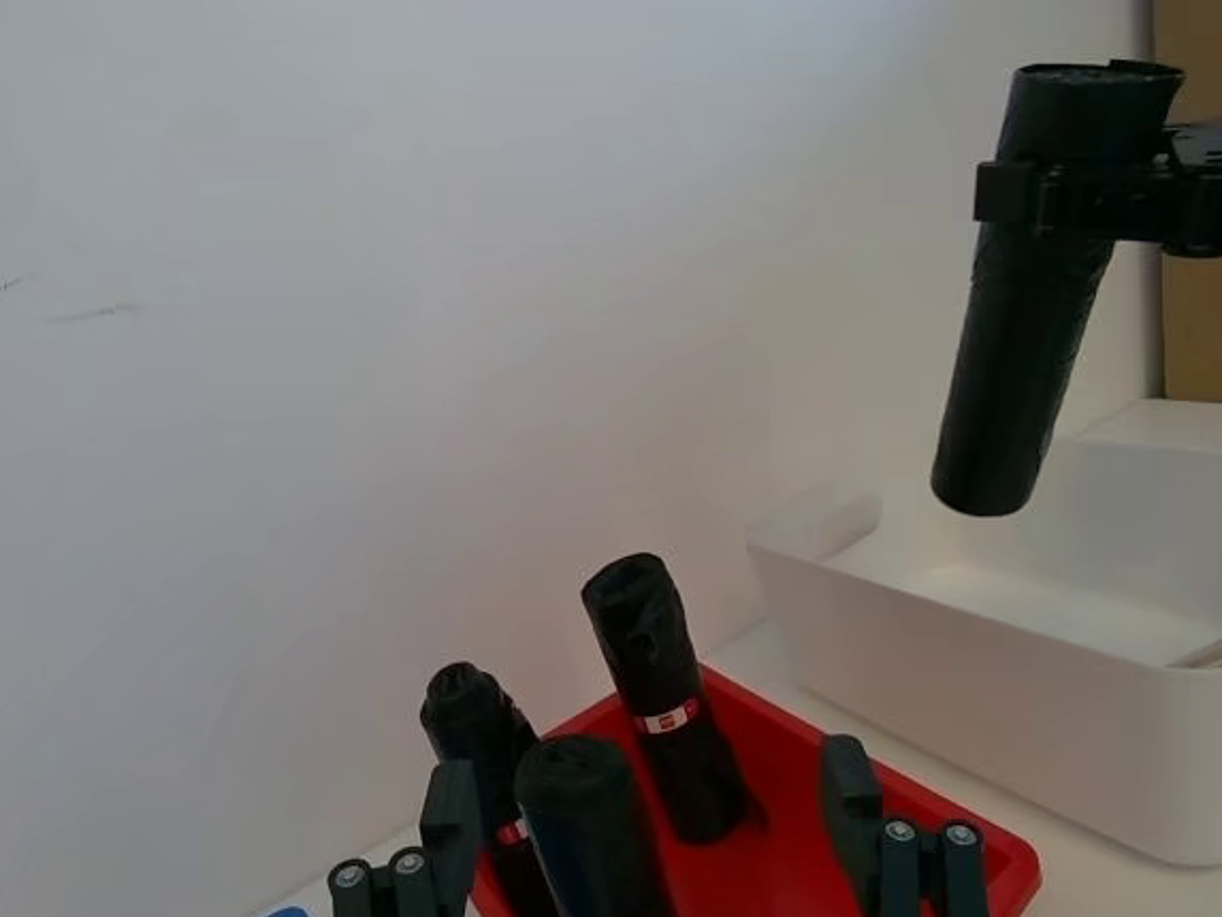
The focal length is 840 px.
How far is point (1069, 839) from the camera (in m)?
0.395
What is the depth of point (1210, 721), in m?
0.315
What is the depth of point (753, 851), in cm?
43.7
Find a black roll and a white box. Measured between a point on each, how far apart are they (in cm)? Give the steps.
Black roll: at (632, 598), depth ~ 39.1 cm
White box: at (1009, 645), depth ~ 37.1 cm
Difference across the image ~ 16.8 cm
Depth difference = 39.1 - 37.1 = 2.0 cm
Straight-line distance = sqrt(difference across the image**2 + depth difference**2) = sqrt(16.8**2 + 2.0**2) = 16.9 cm
